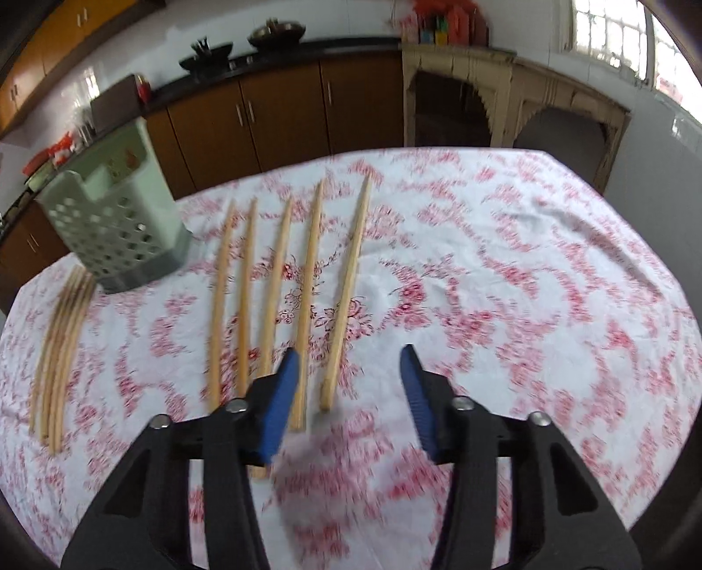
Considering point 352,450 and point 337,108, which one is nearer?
point 352,450

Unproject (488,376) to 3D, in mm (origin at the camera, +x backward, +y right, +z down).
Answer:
(-143, 84, 56)

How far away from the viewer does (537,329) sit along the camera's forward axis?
0.524ft

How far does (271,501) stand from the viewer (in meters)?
0.105

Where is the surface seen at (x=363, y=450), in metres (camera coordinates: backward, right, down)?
(-0.124, 0.007, 0.087)

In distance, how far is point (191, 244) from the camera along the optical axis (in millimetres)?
246

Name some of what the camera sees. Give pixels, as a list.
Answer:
- pale green perforated utensil holder [114, 236]

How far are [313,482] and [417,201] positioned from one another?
259 mm

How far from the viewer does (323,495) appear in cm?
10.8

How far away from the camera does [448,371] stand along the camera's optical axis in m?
0.149

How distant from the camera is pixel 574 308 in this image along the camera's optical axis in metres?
0.165

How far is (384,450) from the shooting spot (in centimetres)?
12.3

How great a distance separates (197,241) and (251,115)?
1.138 metres

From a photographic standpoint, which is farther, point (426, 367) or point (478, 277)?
point (478, 277)

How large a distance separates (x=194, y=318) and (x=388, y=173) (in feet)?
0.853

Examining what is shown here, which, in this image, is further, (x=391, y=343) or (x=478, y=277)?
(x=478, y=277)

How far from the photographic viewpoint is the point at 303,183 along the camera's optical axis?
30.1 cm

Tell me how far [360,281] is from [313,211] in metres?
0.103
